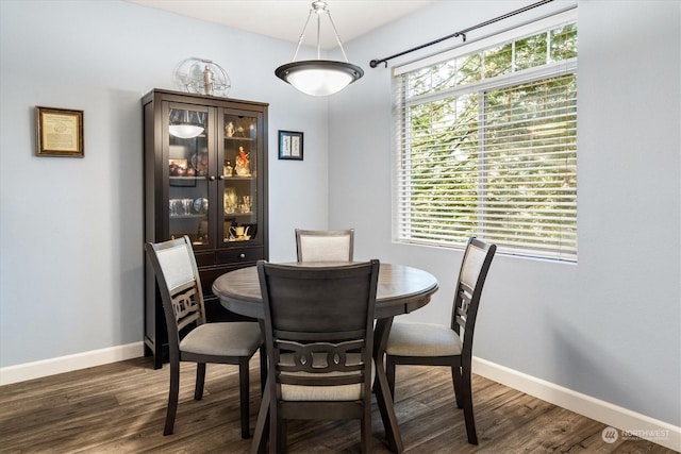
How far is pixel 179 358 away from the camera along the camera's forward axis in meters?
2.23

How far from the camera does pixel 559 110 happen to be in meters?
2.59

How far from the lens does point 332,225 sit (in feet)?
14.4

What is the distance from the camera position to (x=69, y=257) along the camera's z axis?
122 inches

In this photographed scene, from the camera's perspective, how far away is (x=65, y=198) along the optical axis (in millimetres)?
3057

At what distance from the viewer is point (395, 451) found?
207cm

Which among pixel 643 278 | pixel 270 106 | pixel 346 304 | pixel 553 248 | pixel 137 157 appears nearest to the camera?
pixel 346 304

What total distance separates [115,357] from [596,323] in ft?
10.3

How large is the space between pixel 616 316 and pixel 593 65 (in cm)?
130

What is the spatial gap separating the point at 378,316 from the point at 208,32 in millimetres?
2840

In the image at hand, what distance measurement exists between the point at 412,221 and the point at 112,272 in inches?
89.3

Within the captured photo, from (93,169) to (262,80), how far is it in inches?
61.7

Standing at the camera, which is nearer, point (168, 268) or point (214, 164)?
point (168, 268)

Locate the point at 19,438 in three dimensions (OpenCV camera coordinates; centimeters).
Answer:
(-156, 103, 222)

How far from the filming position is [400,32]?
354 cm

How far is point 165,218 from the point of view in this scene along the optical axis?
124 inches

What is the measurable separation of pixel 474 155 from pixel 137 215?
96.0 inches

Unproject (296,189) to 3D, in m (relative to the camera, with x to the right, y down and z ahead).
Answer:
(-0.41, -0.34, 4.22)

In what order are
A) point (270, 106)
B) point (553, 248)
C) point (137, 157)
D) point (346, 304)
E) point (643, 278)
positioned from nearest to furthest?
point (346, 304), point (643, 278), point (553, 248), point (137, 157), point (270, 106)

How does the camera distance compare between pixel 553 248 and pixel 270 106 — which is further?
pixel 270 106

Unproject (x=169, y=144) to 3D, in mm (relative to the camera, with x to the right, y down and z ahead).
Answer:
(-1187, -577, 3168)

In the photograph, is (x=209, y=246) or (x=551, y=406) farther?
(x=209, y=246)

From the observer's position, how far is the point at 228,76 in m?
3.73
